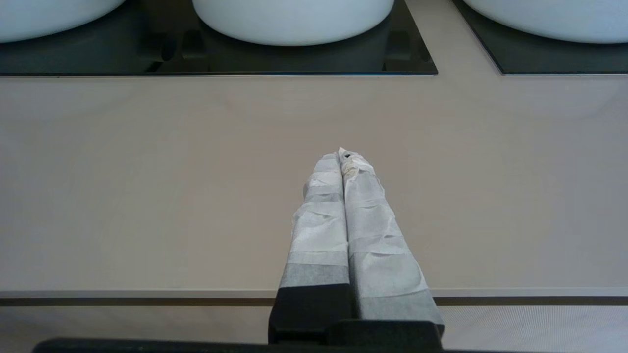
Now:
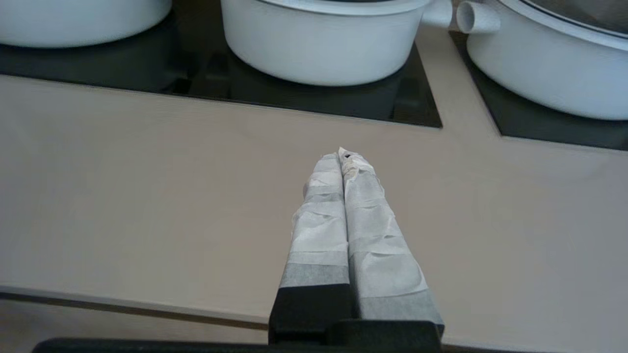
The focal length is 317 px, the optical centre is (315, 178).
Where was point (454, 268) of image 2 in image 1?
[465, 215]
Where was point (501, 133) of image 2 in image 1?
[502, 71]
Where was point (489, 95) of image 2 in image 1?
[484, 34]
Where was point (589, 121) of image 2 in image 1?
[595, 47]
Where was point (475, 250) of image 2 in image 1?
[485, 194]
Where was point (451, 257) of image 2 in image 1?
[461, 204]
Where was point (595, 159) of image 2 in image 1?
[604, 86]
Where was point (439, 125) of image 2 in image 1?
[434, 72]
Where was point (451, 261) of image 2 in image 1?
[461, 208]
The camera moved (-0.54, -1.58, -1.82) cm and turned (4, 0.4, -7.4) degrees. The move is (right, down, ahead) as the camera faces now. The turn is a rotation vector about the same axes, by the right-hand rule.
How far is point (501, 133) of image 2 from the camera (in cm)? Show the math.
In image 1: (502, 71)
Lens distortion: small
Without the rotation = (502, 71) rotated by (-4, -0.4, 7.4) degrees = (506, 119)
Disparity in y = 119 - 133 = -14 px
Pixels from centre = 119 - 178 = -59 px
Depth = (focal length * move down - pixels from centre * move ahead) / disparity = (317 * (-1.58) - (-59) * (-1.82)) / (-14) = (-500.86 - 107.38) / (-14) = -608.24 / (-14) = 43.4 cm
